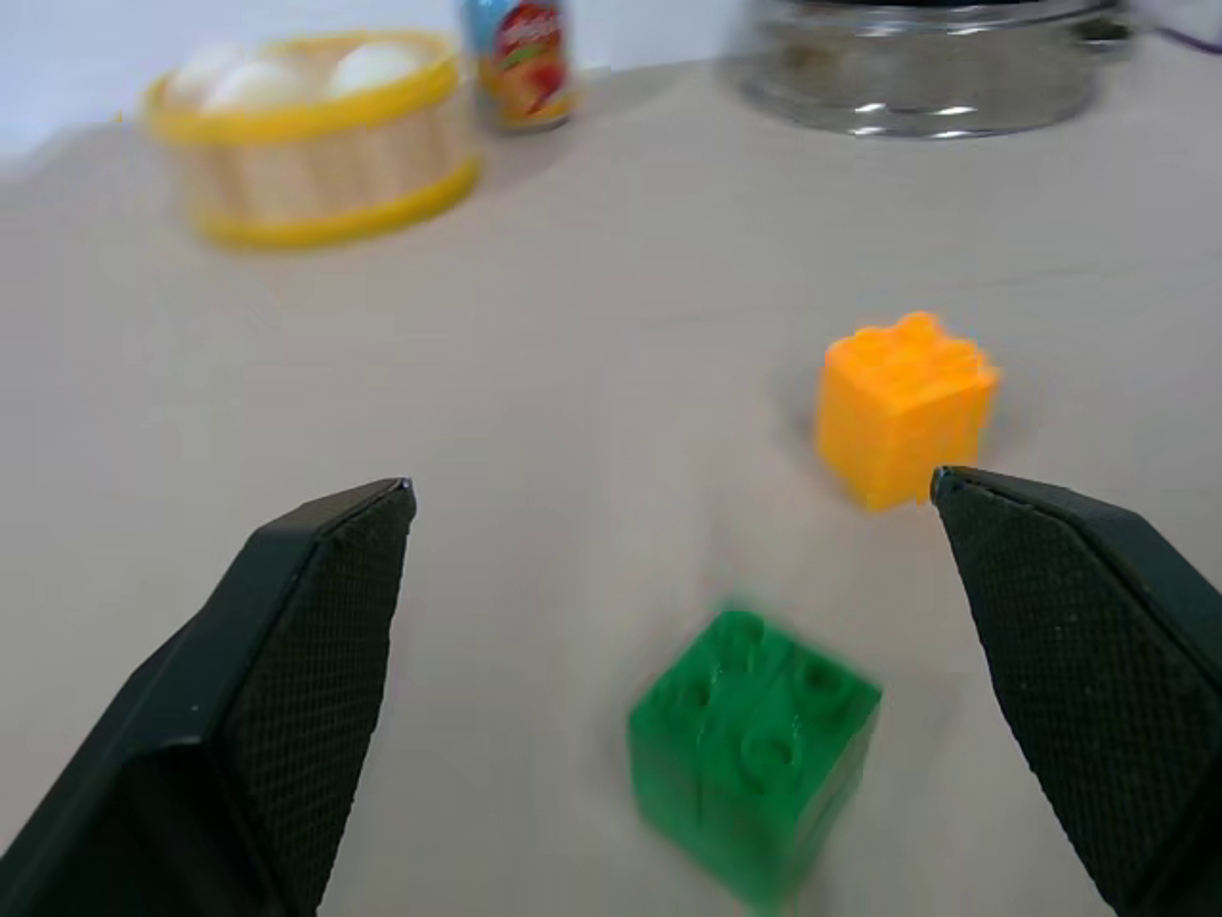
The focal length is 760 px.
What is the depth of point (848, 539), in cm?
19.8
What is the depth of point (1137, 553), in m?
0.070
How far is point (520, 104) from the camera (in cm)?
45.8
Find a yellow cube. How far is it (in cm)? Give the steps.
Location: (905, 390)
Edge pixels: (827, 461), (976, 347)
Size in the image = sqrt((976 - 827)^2 + (461 - 347)^2) = 188 px
Physical size ≈ 4.8 cm
Distance = focal length * physical size / size in the image = 760 * 4.8 / 188 = 19.4 cm
